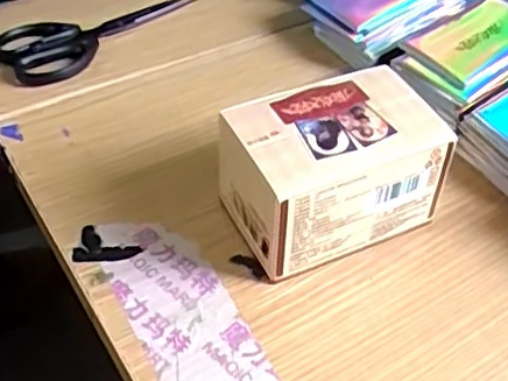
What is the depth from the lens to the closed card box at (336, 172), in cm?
36.3
